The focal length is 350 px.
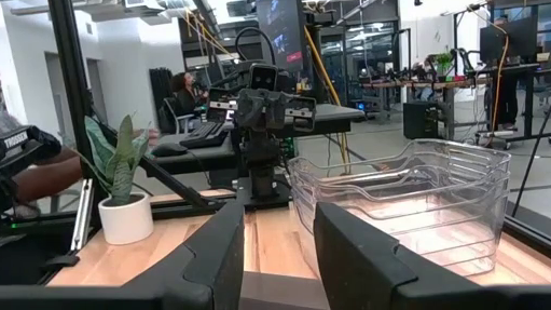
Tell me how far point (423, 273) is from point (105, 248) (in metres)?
0.68

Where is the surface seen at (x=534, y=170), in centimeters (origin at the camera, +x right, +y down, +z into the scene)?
(238.1, 13.9, 338.0)

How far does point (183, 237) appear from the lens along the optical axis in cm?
65.5

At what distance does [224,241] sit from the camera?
75 millimetres

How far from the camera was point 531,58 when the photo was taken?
392.9 centimetres

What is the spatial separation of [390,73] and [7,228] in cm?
556.9

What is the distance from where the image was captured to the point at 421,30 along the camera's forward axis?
5.43 m

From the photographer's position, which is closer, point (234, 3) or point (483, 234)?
point (483, 234)

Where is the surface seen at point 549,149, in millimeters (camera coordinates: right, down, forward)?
(2926, -58, 3933)

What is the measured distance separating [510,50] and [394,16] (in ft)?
6.46

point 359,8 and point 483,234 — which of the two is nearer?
point 483,234

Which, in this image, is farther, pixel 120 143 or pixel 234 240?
pixel 120 143

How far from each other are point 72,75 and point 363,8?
5.47 metres

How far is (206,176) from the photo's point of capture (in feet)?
3.71

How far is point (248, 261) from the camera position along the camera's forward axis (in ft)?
1.81

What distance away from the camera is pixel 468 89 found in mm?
4233

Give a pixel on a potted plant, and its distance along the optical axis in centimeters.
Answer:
[123,199], 66.3 centimeters

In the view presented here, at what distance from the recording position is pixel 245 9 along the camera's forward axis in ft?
15.99
